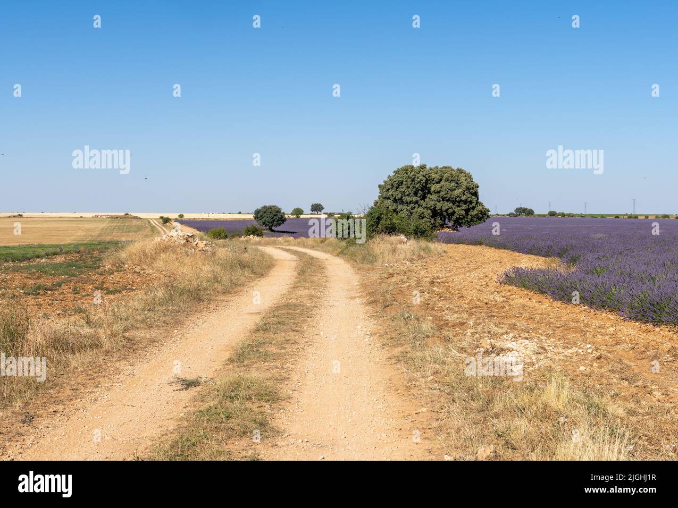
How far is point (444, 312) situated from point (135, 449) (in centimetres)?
849

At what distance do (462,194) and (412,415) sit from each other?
132 feet

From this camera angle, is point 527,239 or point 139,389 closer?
point 139,389

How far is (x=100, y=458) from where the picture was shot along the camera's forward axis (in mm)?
4524

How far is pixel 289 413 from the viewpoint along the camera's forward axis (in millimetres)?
5747

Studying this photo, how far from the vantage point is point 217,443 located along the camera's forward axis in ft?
15.8

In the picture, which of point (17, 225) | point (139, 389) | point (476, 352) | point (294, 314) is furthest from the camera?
point (17, 225)

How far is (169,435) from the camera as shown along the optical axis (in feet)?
16.7

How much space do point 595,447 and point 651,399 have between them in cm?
204

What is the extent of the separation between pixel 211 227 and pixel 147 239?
1962 inches

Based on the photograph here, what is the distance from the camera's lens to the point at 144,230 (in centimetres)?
7542

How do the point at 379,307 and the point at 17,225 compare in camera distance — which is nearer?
the point at 379,307

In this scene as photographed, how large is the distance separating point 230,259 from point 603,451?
19.7 meters

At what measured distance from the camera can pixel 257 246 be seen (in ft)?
134

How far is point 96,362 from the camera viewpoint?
25.2 ft

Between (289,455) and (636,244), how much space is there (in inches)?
740

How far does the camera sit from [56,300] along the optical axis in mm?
14522

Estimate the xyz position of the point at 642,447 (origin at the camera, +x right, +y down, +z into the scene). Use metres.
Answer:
(3.02, 1.93, 4.36)

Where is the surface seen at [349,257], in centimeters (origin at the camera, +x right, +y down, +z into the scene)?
(69, 26, 2850)

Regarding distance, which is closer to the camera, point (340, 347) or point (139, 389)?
point (139, 389)

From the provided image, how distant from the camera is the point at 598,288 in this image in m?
10.3

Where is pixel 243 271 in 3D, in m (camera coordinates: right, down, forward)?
(-4.37, 0.80, 20.03)

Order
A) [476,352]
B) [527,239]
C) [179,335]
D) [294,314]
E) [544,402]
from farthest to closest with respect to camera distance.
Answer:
1. [527,239]
2. [294,314]
3. [179,335]
4. [476,352]
5. [544,402]
